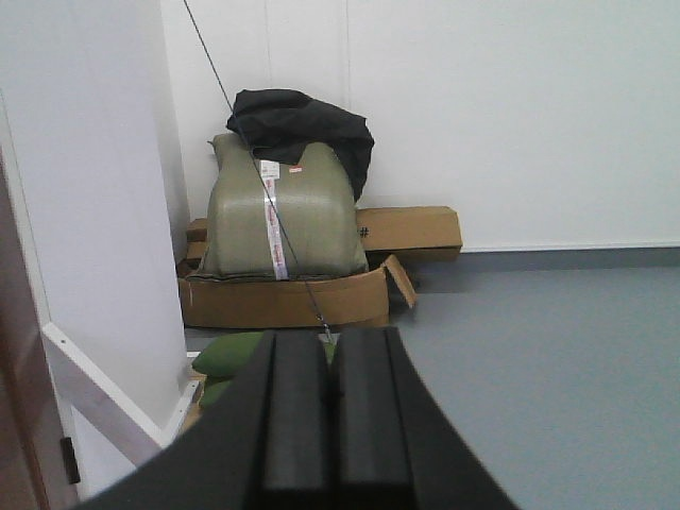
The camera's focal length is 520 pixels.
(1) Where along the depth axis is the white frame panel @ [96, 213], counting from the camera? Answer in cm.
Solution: 112.4 centimeters.
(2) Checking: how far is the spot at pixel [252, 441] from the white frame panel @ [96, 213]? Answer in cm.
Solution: 115.2 centimeters.
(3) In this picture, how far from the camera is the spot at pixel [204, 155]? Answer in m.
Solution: 2.409 meters.
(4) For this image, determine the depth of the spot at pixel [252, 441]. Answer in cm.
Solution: 8.1 centimeters.
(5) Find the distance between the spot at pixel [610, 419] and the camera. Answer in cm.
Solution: 150.4 centimeters.
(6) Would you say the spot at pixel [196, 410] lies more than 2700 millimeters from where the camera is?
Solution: No.
